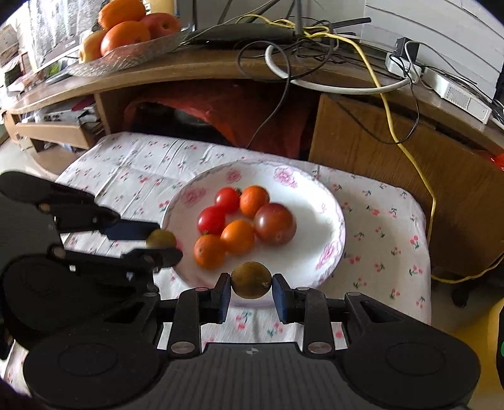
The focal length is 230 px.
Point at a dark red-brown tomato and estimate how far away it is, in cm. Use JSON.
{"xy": [274, 224], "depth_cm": 21.4}
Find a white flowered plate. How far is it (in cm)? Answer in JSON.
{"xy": [311, 195], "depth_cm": 26.0}
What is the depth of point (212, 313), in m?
0.095
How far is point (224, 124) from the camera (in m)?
0.359
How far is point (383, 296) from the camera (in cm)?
20.0
